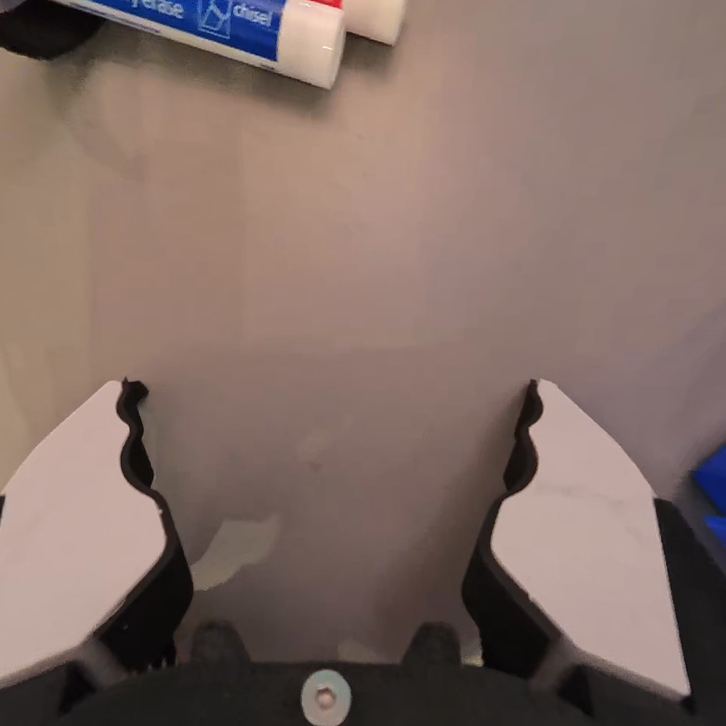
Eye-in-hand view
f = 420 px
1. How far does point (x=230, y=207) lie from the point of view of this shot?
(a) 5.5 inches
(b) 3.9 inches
a
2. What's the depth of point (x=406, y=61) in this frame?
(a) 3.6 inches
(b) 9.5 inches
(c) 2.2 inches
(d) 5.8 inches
d
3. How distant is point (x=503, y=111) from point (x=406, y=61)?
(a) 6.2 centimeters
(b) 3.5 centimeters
b
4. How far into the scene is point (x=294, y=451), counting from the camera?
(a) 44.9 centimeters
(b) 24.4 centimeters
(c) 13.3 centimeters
c
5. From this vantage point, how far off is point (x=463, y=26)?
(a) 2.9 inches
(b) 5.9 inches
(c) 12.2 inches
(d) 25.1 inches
b
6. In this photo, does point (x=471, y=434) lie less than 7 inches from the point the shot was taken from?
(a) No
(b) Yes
b
